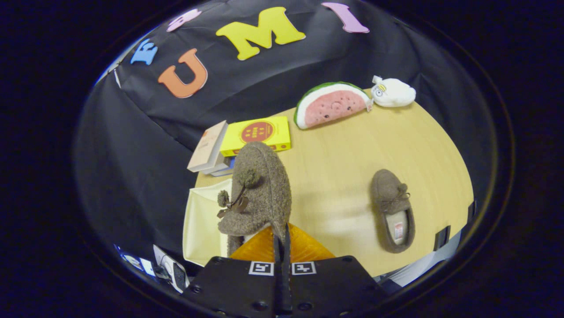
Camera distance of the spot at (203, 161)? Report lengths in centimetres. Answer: 50.2 cm
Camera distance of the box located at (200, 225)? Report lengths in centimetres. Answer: 32.2 cm
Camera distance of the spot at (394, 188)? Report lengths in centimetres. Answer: 22.1 cm
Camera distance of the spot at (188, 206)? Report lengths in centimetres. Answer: 31.6 cm
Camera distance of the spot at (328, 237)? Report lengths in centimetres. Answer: 28.7 cm
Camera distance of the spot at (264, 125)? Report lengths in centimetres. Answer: 55.1 cm
